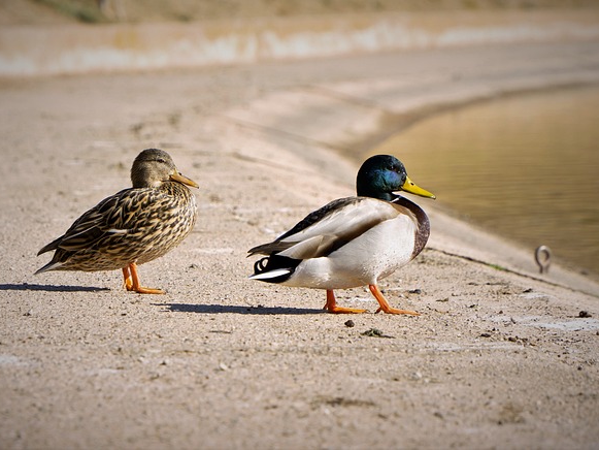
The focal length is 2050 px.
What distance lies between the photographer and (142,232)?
1420 centimetres

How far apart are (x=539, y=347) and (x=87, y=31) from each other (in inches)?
1697

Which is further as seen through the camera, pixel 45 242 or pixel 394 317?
pixel 45 242

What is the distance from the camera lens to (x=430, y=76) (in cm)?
6502

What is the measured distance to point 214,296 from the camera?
15.0m

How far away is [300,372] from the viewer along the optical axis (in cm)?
1132

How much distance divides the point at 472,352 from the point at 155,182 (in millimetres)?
3793

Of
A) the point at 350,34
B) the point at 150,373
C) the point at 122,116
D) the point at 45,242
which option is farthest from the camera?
the point at 350,34

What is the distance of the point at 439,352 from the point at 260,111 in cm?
3224

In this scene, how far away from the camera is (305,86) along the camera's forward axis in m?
53.8

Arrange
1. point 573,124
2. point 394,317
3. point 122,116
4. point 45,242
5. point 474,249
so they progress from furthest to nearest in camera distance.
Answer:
point 573,124 → point 122,116 → point 474,249 → point 45,242 → point 394,317

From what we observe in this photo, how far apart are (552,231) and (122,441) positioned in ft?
63.6

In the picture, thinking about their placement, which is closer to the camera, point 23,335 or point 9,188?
point 23,335

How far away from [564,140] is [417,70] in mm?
20344

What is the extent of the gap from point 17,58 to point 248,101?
29.0 ft

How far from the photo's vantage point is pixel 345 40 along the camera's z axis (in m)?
69.9

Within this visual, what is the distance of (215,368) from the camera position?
1134 cm

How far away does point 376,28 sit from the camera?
72511 mm

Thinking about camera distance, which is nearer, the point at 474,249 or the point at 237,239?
the point at 237,239

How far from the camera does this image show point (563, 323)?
14.3 m

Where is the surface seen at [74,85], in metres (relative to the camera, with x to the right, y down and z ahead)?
(-5.52, -3.43, 50.39)

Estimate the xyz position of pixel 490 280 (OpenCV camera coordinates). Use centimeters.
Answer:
(160, 46, 1722)

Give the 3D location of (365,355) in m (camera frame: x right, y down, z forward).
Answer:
(0.39, 0.76, 12.00)
